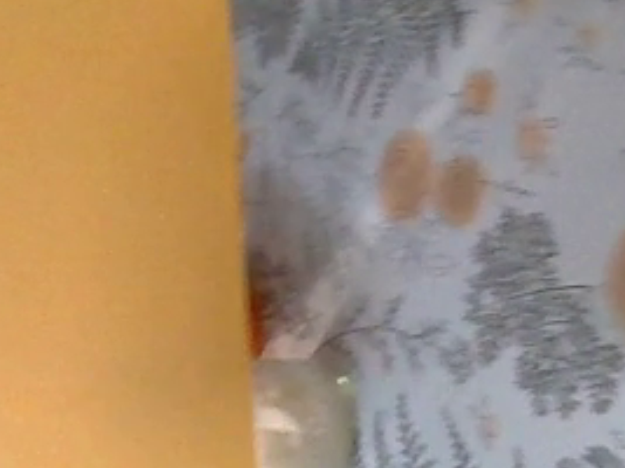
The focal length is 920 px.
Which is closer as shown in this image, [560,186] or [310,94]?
[560,186]

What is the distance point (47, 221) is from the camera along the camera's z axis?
130 mm

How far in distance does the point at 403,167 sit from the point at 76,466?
0.907 ft

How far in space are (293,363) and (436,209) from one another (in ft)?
0.36

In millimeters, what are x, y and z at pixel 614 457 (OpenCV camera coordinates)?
(93, 68, 283)

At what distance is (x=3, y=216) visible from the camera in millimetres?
131

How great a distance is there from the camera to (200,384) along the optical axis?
5.45 inches

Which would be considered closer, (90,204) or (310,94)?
(90,204)

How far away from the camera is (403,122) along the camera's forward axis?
15.84 inches

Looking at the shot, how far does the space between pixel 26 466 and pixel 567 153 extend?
224 millimetres

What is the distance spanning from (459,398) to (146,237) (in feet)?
0.79

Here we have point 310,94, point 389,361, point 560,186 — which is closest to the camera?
point 560,186

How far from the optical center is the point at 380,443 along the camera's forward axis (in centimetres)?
39.4

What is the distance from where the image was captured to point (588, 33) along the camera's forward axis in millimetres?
306

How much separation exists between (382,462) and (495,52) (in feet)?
0.58

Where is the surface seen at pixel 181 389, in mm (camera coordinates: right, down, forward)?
(-19, 23, 138)

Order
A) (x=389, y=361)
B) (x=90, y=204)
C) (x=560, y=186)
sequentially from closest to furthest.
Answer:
(x=90, y=204), (x=560, y=186), (x=389, y=361)

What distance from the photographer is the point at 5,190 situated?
0.13m

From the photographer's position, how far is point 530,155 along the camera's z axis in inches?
12.87

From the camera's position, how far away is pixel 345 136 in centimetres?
44.6

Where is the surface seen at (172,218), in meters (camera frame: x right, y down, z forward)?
(-0.020, -0.002, 0.130)

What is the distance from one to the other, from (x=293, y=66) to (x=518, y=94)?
19.3cm
